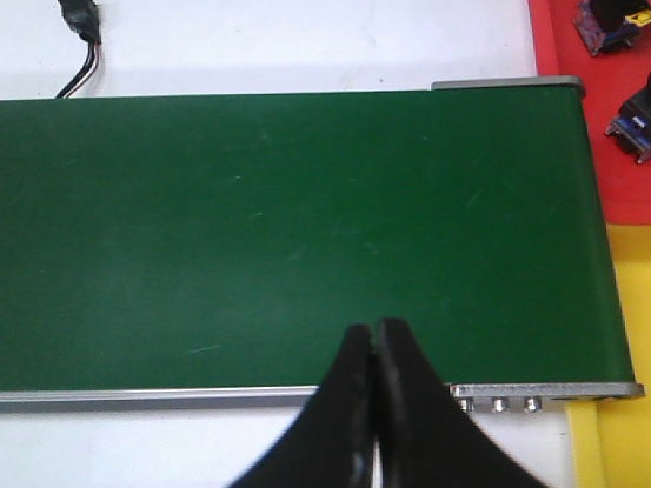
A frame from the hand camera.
The gripper backs away from the yellow tray at (642, 452) by moving to the left.
Gripper direction (vertical, image) to get away from the yellow tray at (642, 452): up.
